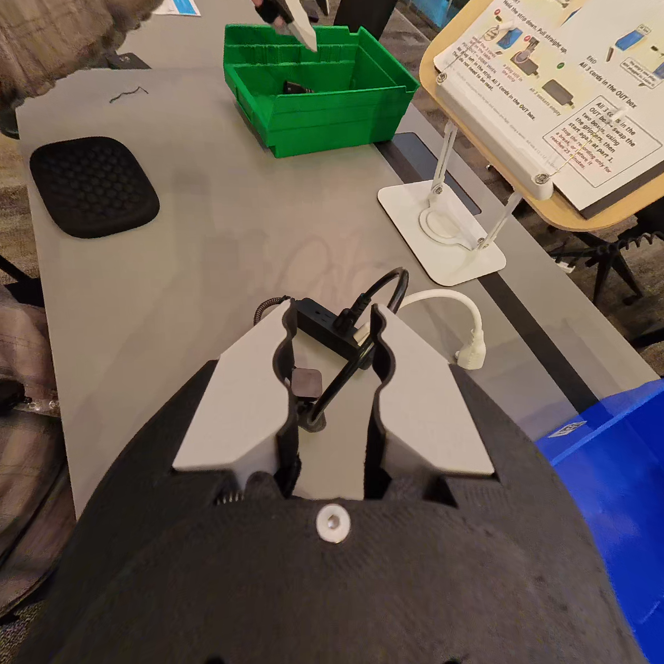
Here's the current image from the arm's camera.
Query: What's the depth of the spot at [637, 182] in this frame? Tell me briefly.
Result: The range from the camera to the spot at [637, 182] is 10.7 inches.
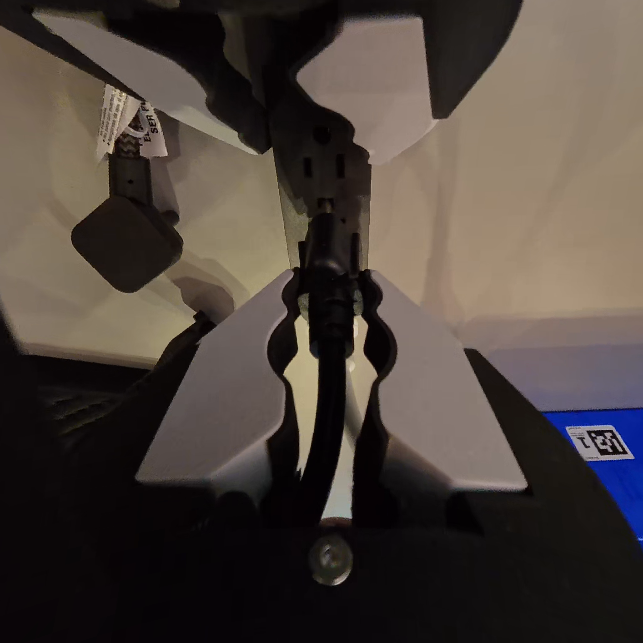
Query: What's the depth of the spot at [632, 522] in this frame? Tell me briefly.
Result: The range from the camera to the spot at [632, 522] is 10.0 inches.
